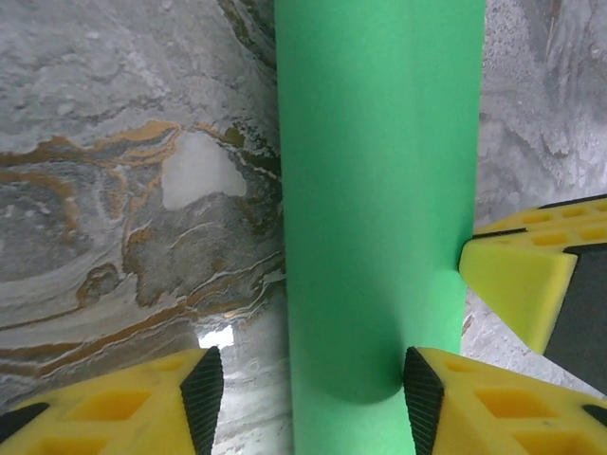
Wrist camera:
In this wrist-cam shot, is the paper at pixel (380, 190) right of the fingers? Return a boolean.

True

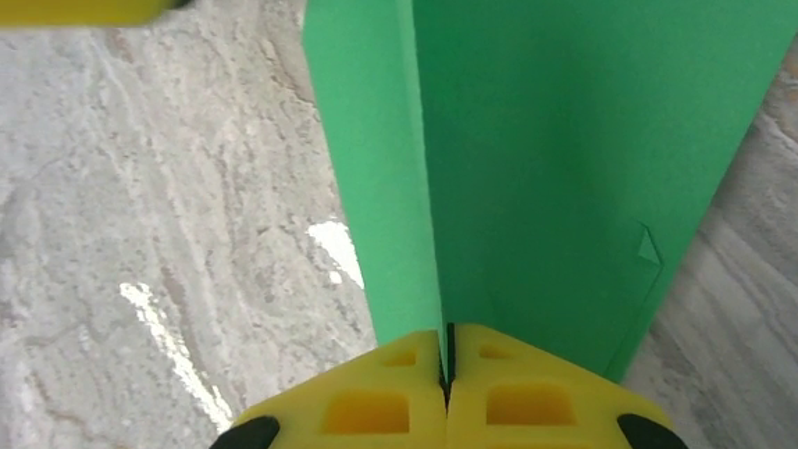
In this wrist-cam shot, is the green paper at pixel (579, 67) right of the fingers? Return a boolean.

True

